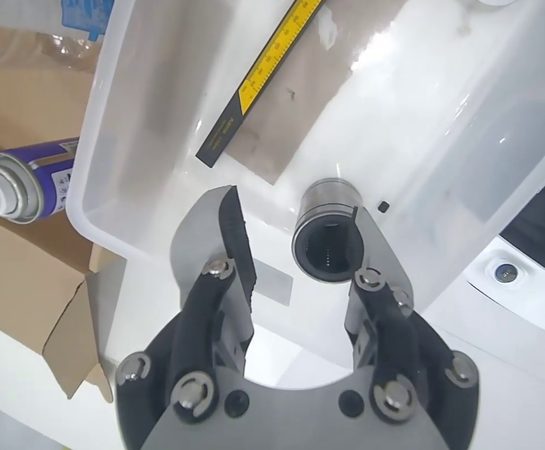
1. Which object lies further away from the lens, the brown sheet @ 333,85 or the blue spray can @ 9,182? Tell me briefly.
Probably the brown sheet.
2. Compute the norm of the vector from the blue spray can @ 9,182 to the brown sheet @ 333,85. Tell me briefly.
8 inches
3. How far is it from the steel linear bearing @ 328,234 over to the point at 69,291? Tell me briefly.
Approximately 9 inches.
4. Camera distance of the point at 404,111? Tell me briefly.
7 inches.
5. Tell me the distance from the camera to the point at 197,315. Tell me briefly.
Maybe 3 inches.
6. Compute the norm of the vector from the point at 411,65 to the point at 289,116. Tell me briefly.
Roughly 4 inches.
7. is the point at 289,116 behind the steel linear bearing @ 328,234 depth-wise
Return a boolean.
True
